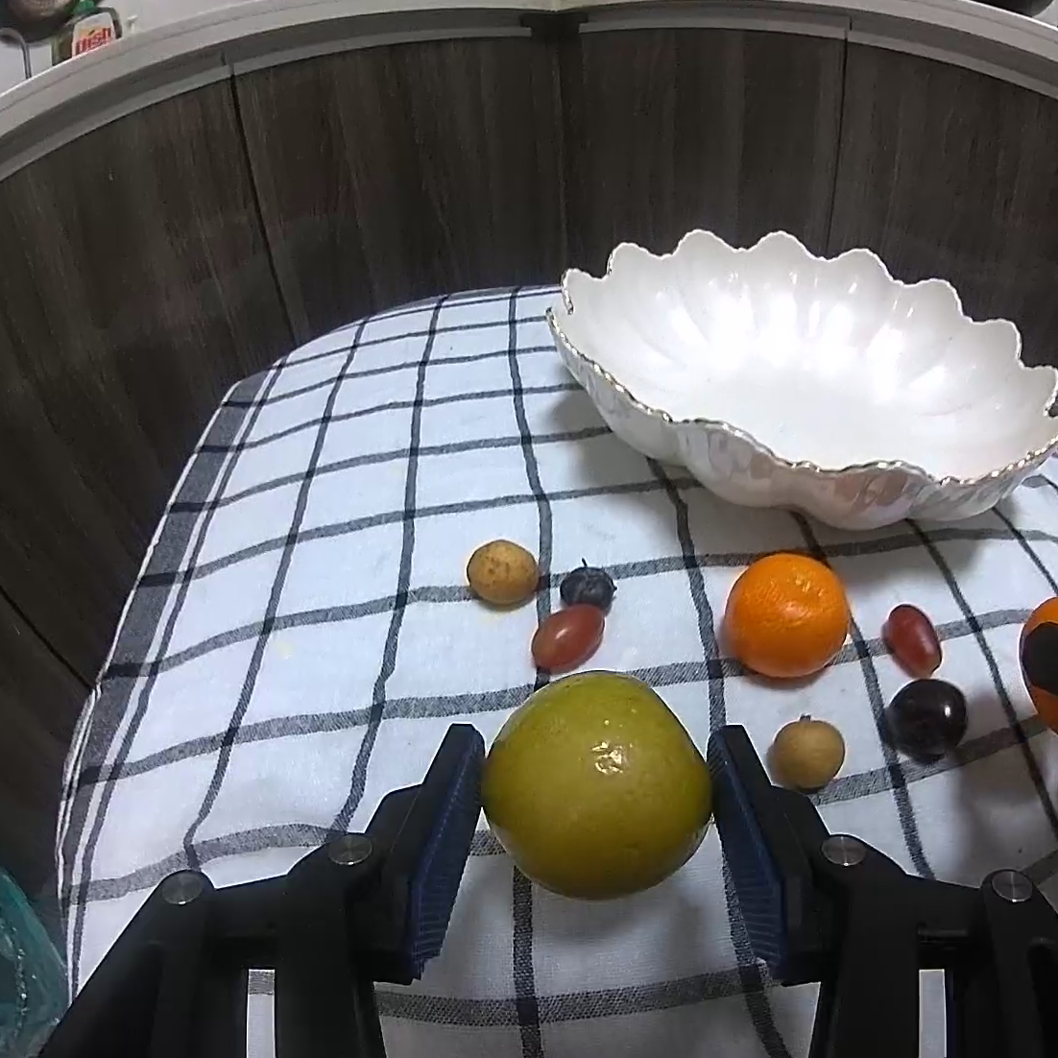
Suppose both were swapped for identical balls at the same spots. Which ball would appear tinier, the small dark blue berry near (x=929, y=717) or the yellow-green fruit near (x=593, y=774)? the small dark blue berry
With the gripper at the image centre, which of its sides is more likely to bump the checked cloth near (x=300, y=648), right or left? left
After a 90-degree clockwise rotation of the image, is the yellow-green fruit near (x=593, y=774) positioned below or above the small dark blue berry near (x=929, y=717)? above
